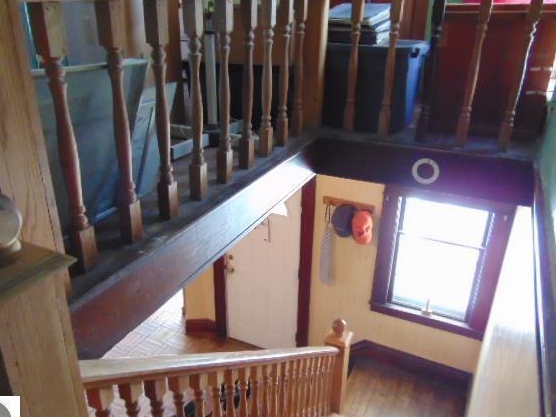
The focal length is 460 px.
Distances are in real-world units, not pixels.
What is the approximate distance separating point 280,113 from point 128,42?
71 cm

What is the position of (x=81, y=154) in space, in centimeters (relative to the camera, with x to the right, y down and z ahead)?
(-57, -16, 133)

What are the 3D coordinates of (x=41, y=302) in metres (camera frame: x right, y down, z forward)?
(-0.33, 0.13, 0.63)

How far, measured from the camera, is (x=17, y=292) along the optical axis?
592 millimetres

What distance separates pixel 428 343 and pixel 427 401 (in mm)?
518

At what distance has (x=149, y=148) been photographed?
62.6 inches

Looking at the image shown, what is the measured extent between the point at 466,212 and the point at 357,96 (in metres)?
1.96

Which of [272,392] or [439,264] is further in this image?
[439,264]

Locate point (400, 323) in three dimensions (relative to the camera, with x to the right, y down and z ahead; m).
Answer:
(1.15, 1.08, 4.32)

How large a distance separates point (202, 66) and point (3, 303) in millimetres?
2167

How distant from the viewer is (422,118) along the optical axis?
7.68ft

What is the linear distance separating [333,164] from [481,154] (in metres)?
0.74

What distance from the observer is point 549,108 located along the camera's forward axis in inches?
92.8

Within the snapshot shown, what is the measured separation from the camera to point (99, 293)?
1186 mm

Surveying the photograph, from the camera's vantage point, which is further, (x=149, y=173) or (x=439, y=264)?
(x=439, y=264)

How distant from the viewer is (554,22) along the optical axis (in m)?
2.22

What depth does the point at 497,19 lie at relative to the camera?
2300mm

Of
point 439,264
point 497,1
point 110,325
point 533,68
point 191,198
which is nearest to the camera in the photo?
point 110,325

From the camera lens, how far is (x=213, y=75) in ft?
7.25

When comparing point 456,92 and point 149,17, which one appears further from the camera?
point 456,92

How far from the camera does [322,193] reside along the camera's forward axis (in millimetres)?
4259

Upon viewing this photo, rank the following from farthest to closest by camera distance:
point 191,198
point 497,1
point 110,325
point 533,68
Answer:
1. point 497,1
2. point 533,68
3. point 191,198
4. point 110,325

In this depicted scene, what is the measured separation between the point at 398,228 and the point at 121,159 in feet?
10.6
